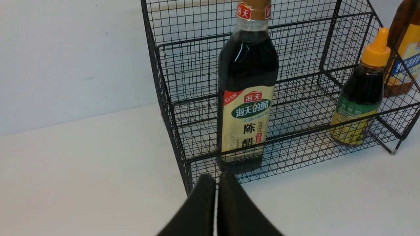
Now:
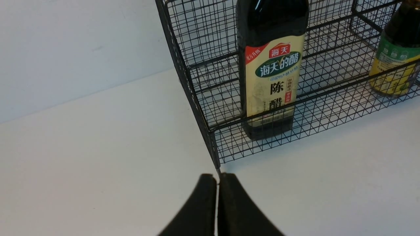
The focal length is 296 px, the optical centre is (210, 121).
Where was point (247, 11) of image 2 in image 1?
[227, 62]
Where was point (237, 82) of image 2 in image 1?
[214, 120]
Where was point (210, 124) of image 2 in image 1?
[187, 156]
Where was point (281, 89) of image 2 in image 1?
[253, 130]
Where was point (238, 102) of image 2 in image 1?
[214, 139]
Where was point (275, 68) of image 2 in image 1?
[248, 111]
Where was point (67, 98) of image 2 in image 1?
[50, 122]
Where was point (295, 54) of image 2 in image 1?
[265, 101]
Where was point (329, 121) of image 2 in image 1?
[294, 163]
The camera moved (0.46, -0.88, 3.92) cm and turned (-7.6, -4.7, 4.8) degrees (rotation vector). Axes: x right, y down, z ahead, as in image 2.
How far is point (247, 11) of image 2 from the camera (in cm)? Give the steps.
Match in image 1: (227, 62)
Lens distortion: small
Corrected for the turn = (227, 62) rotated by (7.6, 4.7, -4.8) degrees = (246, 17)
Parallax in y = 17 - 11 = 6 px, too small to triangulate
Depth ≈ 27.4 cm
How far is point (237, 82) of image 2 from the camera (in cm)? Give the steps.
Match in image 1: (214, 120)
Lens distortion: small
Corrected for the turn = (214, 120) rotated by (7.6, 4.7, -4.8) degrees = (237, 79)
Parallax in y = 79 - 82 = -3 px, too small to triangulate
Depth ≈ 54.0 cm
